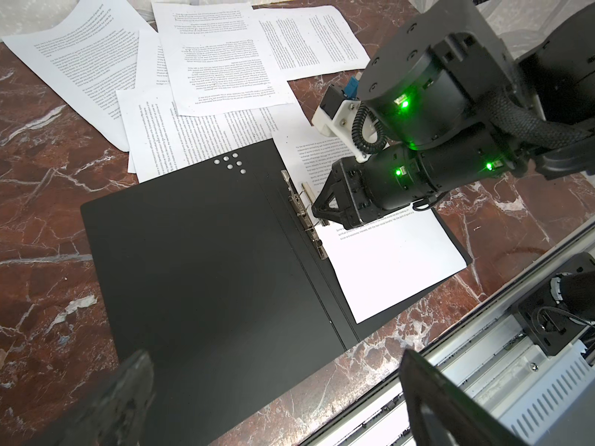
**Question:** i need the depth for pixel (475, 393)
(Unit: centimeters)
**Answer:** Roughly 33.8 centimeters from the viewpoint.

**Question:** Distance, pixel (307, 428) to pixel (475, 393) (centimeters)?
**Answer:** I'd say 22.1 centimeters.

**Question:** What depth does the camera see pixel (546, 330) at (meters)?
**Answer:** 0.379 meters from the camera.

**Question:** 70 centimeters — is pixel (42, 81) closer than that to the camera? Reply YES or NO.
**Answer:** YES.

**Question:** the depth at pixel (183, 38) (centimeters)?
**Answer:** About 46.8 centimeters from the camera.

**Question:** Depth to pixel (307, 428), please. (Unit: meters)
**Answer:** I'd say 0.279 meters.

